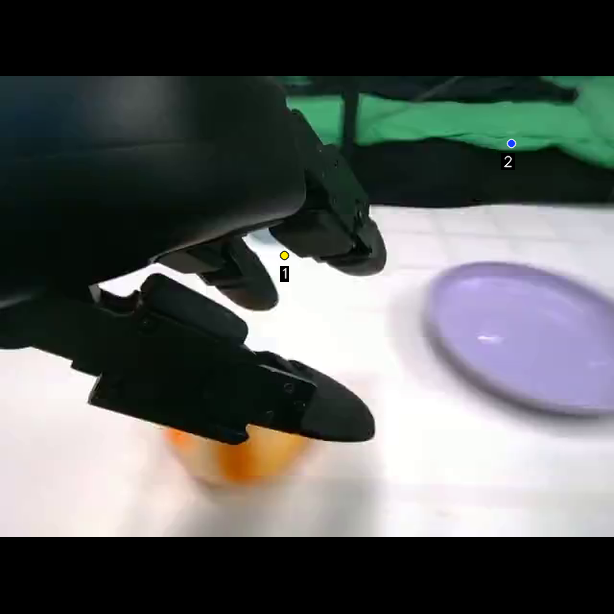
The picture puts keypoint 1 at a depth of 44.7 cm.
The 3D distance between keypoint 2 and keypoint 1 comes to 41.6 cm.
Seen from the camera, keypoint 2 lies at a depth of 58.1 cm.
